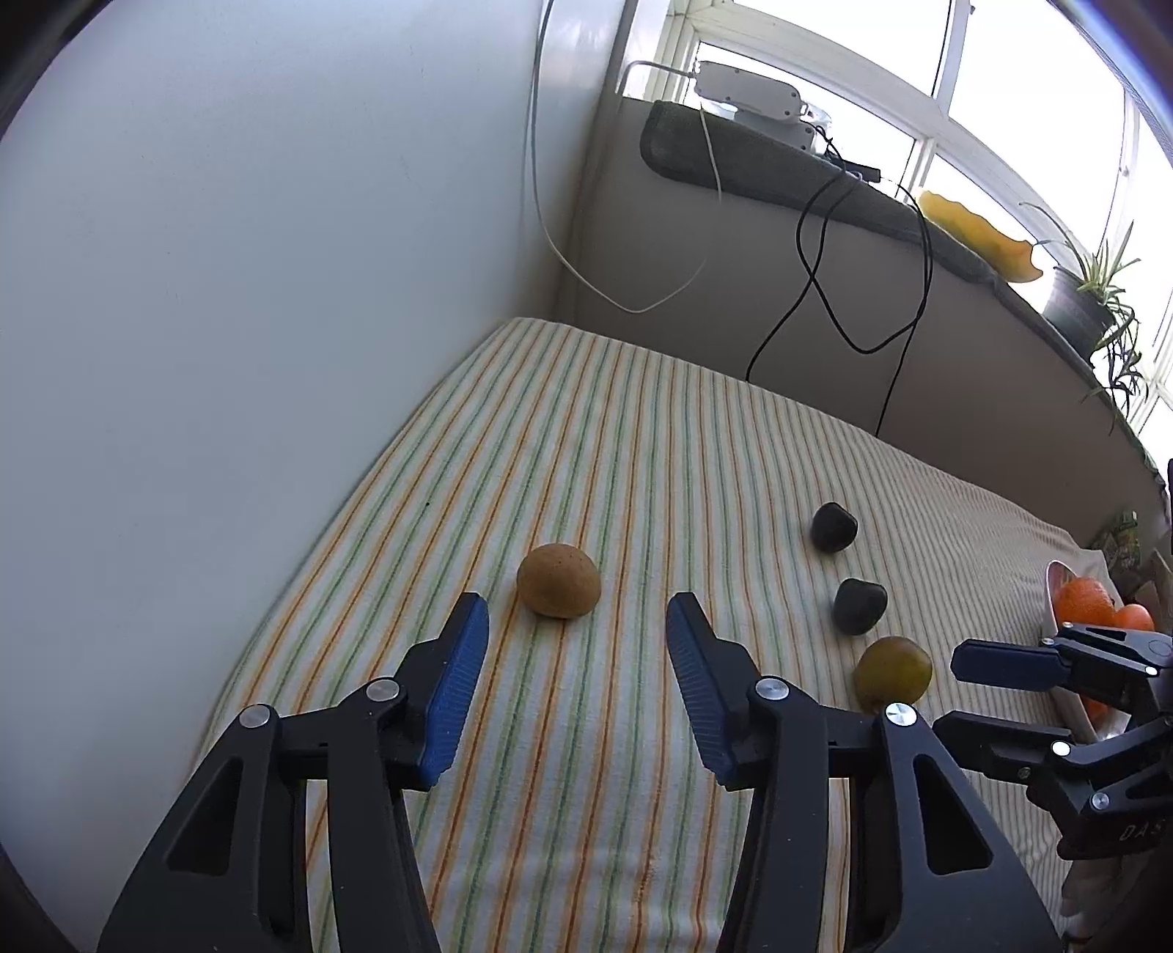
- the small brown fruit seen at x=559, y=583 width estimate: 2.7cm
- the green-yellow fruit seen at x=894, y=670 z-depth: 13.2cm
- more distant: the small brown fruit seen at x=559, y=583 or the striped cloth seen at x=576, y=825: the small brown fruit
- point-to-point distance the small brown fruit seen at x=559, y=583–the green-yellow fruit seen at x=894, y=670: 13.4cm
